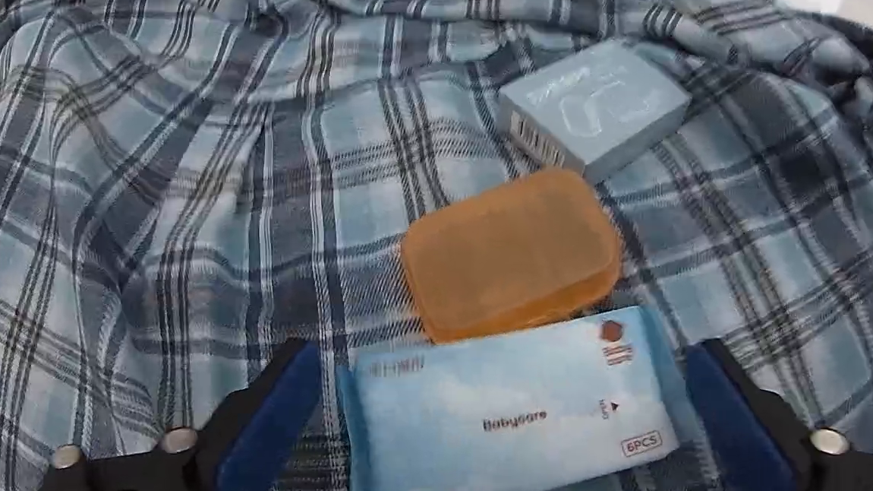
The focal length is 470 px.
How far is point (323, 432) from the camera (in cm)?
11.4
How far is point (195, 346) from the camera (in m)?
0.12
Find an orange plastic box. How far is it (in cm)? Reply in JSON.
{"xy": [513, 251], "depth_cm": 12.5}
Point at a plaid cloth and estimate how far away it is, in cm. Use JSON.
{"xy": [164, 153], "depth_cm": 16.6}
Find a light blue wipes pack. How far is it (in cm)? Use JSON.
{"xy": [505, 426], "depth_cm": 9.8}
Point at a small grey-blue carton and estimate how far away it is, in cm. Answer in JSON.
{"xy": [597, 107], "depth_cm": 16.4}
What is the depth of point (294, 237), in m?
0.15
